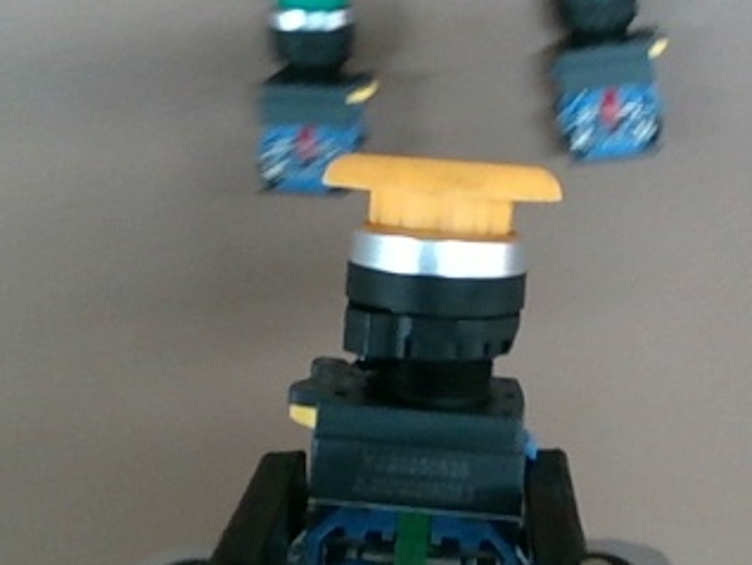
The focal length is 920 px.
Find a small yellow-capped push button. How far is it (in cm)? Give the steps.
Pixel: (423, 195)
Opposite edges: (439, 235), (445, 159)
Apparent size = √((445 - 439)² + (235 - 159)²) = 76 px
Physical size ≈ 1.3 cm
Depth = focal length · physical size / apparent size = 920 · 1.3 / 76 = 15.7 cm
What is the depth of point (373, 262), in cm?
15.0
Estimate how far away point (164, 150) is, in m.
0.356
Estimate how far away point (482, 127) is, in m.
0.349
